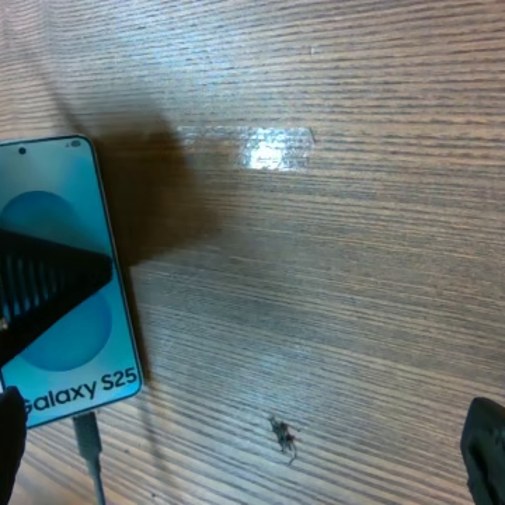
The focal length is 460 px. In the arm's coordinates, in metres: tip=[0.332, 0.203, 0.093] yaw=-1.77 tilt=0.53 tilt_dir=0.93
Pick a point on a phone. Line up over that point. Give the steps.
Phone: at (27, 184)
Where the gripper would land: (366, 291)
Gap right in the image ≈ -0.157 m
Gap up in the image ≈ 0.039 m
Image right, in the arm's axes = (cos(yaw), sin(yaw)) = (cos(-1.77), sin(-1.77)) = (-0.198, -0.980)
Image up, in the arm's axes = (-sin(yaw), cos(yaw)) = (0.980, -0.198)
Move = gap right × image right + gap up × image up = -0.157 × (-0.198, -0.980) + 0.039 × (0.980, -0.198) = (0.069, 0.146) m
Goal = tip + move = (0.332, 0.203) + (0.069, 0.146) = (0.401, 0.349) m
Length of the move = √(0.069² + 0.146²) = 0.161 m
Lined up before the move (within 0.02 m)? 0.161 ≥ 0.02, so no
